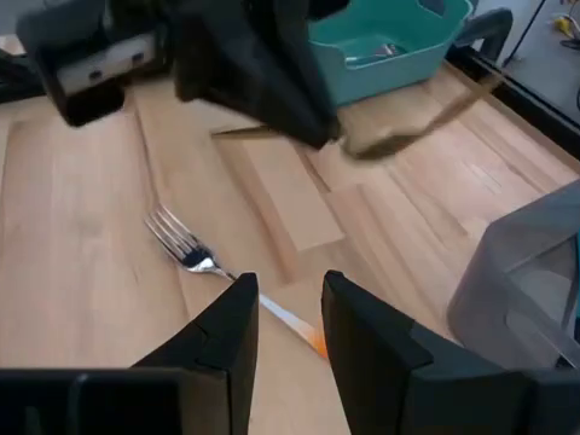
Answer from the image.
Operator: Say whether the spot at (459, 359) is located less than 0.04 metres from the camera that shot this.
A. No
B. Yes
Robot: A.
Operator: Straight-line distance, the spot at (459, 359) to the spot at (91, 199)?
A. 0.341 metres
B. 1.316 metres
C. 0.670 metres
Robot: A.
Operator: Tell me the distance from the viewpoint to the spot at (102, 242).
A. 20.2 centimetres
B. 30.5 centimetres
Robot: B.
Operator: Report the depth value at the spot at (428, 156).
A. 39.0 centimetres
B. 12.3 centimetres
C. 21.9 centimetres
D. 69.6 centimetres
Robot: A.
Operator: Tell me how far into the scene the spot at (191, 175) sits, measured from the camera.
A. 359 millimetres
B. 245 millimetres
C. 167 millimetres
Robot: A.
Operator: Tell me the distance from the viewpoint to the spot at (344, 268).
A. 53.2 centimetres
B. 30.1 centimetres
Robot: B.
